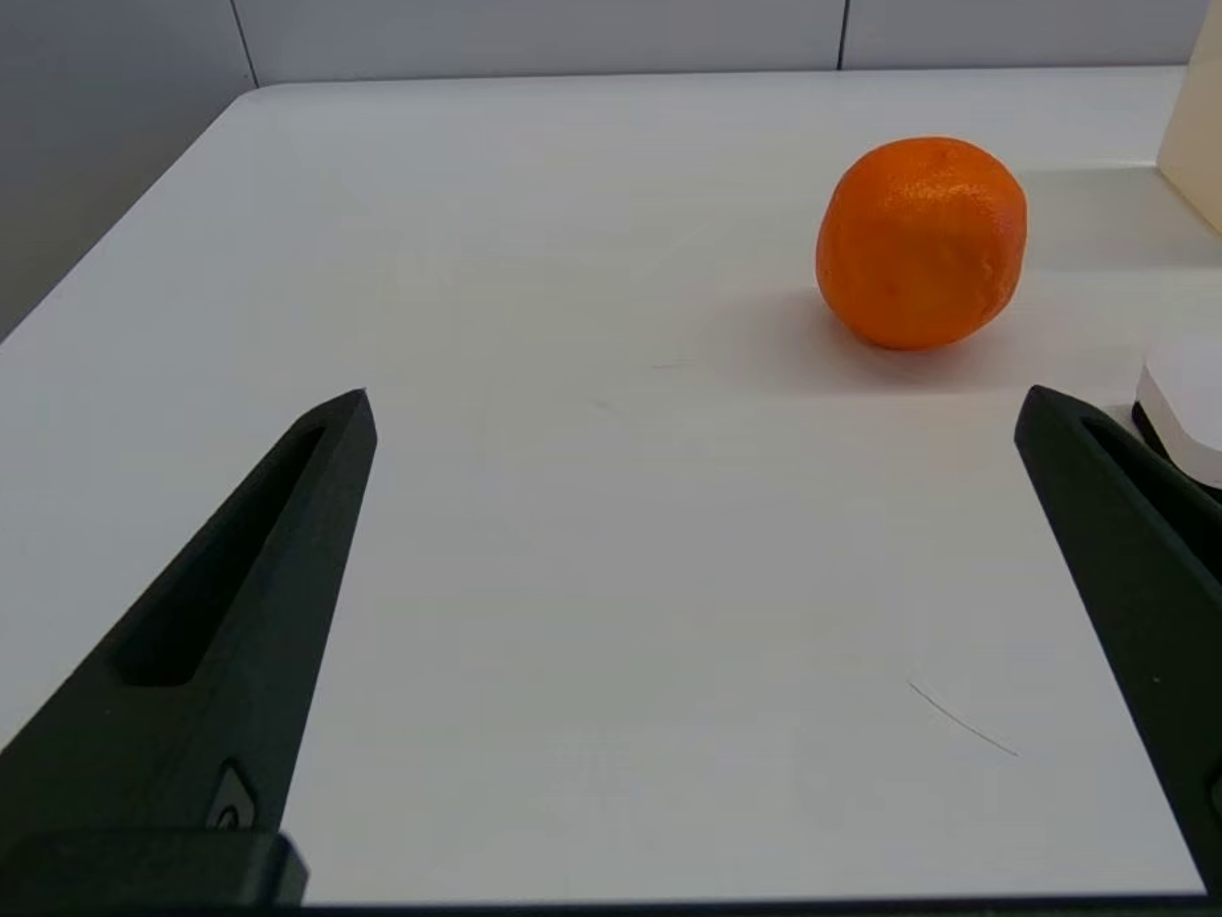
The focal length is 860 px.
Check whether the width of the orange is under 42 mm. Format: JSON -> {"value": false}
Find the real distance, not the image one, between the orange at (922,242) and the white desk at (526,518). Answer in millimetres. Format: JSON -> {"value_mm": 162}
